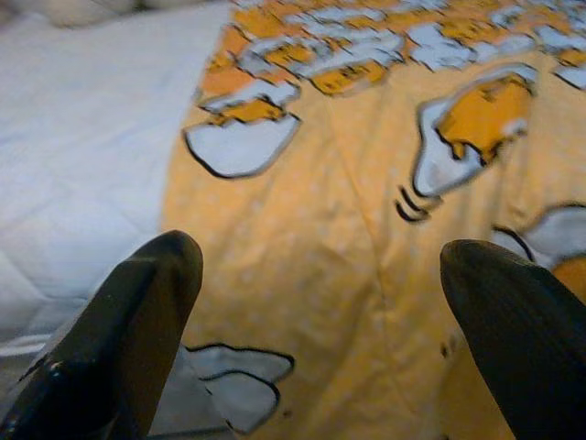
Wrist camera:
Point (117, 48) is how far from point (462, 82)? Answer in cm.

72.6 centimeters.

depth of point (484, 38)
Answer in cm.

65.6 centimeters.

Please tell me the depth of point (224, 353) as seen from the camera. Answer in cm.

37.0 centimeters.

how far apart point (352, 381) and point (484, 38)
Answer in cm.

61.8 centimeters.

How far away from the viewer does point (562, 103) sit? Answer in cm.

46.0 centimeters.

Does point (352, 381) appear closer to the camera than point (117, 48) in this picture? (Y/N)

Y.

What is the depth value of point (98, 185)? Answer in cm.

42.5 centimeters.

